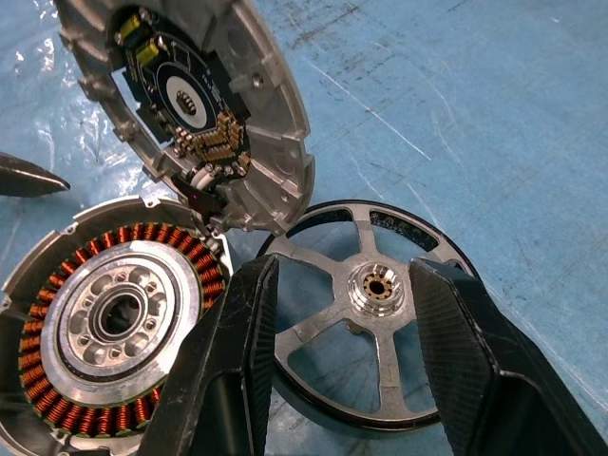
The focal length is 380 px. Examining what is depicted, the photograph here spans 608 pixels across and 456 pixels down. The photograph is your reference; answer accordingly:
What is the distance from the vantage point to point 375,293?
134 millimetres

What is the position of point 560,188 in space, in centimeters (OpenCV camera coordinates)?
(11.4, -1.8, 16.1)

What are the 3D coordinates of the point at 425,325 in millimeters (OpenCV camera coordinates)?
(33, 25, 96)

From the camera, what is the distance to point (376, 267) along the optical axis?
13.7 centimetres

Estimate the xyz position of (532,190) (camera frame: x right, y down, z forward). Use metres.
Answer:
(0.102, -0.017, 0.162)

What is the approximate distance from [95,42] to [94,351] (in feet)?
0.33

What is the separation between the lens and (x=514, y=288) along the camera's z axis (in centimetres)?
14.5

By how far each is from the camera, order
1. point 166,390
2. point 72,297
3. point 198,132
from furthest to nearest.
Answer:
1. point 72,297
2. point 198,132
3. point 166,390

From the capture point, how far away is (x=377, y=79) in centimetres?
20.8

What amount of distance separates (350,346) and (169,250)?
78mm

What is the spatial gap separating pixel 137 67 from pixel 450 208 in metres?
0.13

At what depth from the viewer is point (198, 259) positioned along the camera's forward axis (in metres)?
0.14

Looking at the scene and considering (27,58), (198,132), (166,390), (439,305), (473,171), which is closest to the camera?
(166,390)

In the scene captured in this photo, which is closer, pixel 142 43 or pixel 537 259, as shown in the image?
pixel 142 43

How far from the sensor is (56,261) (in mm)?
150

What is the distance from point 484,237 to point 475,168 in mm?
36

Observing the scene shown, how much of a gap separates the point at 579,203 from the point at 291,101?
0.15m

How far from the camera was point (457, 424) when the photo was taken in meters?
0.07

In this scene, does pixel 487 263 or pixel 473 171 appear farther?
pixel 473 171

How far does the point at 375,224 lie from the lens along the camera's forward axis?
0.510ft

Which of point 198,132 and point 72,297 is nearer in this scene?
point 198,132

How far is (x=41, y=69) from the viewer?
0.26 metres

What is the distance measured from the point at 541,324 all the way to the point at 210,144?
13.5cm
